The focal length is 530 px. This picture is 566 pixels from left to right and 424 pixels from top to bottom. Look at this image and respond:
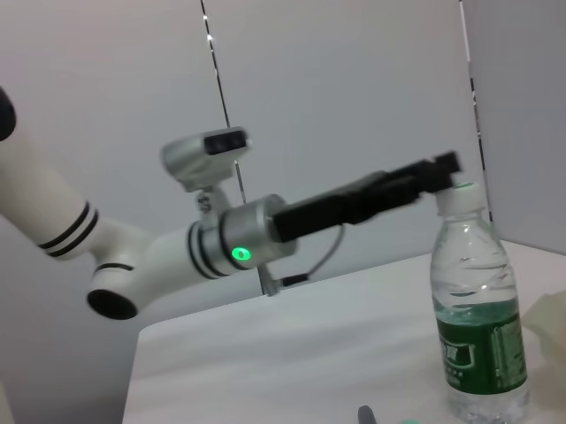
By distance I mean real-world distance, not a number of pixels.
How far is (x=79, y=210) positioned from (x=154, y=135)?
1.038ft

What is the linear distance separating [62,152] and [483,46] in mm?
645

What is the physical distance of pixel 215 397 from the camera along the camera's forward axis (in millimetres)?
536

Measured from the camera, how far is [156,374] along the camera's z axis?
0.624m

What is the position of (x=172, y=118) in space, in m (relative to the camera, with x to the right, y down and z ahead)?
(-0.175, -0.142, 0.801)

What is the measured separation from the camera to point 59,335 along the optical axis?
802 millimetres

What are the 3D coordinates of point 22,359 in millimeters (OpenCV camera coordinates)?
(-392, 214, 796)

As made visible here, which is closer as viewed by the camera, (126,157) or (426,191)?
(426,191)

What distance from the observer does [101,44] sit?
76.9 cm

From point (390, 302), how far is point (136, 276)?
34.4cm

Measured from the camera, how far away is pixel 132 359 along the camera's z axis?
0.825 meters

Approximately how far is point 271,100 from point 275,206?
0.374m

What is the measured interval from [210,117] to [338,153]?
8.17 inches

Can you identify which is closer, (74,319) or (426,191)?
(426,191)

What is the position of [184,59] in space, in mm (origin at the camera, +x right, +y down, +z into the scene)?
(-154, -227, 792)

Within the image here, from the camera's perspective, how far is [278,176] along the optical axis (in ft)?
2.767

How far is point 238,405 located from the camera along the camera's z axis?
1.682ft

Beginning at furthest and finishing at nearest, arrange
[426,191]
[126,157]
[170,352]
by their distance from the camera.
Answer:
[126,157], [170,352], [426,191]

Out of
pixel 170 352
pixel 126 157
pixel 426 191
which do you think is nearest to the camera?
pixel 426 191

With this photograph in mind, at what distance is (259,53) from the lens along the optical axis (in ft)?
2.656

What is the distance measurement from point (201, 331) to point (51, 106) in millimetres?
383

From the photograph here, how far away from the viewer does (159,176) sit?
80.9 cm
